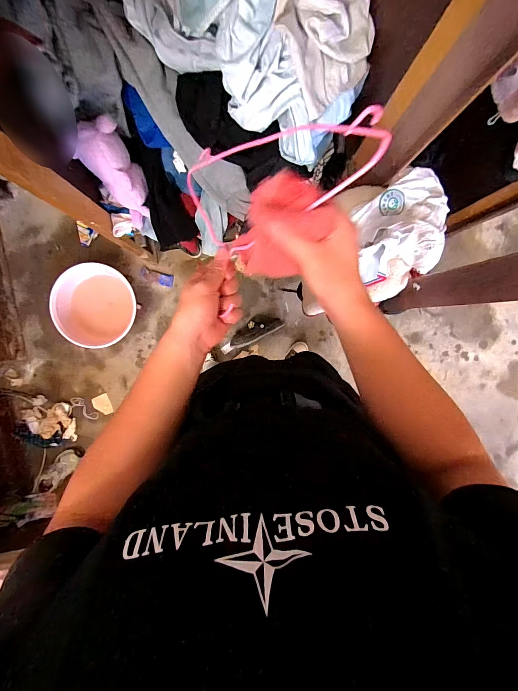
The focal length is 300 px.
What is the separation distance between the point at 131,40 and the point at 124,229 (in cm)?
43.9

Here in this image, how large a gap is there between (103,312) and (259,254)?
4.113 ft

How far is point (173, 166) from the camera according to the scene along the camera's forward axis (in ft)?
2.80

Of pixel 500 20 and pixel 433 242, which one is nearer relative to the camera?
pixel 500 20

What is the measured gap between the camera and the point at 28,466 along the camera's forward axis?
1427mm

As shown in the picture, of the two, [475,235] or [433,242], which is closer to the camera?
[433,242]

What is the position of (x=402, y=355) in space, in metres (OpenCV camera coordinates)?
(0.171, 0.012, 0.359)

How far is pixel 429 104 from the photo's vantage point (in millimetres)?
475

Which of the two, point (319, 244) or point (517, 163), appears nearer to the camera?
point (319, 244)

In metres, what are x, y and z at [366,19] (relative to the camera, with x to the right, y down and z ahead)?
(0.219, -0.662, 0.611)

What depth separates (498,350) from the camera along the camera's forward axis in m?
1.47

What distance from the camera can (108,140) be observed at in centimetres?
74.2

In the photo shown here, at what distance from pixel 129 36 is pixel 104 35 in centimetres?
5.2

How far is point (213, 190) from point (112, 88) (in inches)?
12.32

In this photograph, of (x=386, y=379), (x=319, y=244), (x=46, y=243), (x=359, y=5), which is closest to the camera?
(x=319, y=244)

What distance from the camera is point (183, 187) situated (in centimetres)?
85.6

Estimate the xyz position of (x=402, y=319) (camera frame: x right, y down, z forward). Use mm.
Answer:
(681, -123, 1426)

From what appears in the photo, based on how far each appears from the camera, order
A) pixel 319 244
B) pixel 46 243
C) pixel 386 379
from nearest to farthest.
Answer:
pixel 319 244 < pixel 386 379 < pixel 46 243

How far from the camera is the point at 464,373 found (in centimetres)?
149.0

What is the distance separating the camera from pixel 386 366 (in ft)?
1.20

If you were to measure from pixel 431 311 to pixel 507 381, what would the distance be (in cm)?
52.6

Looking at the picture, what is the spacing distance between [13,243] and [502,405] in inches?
96.61

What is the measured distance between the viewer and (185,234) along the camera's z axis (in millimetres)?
934
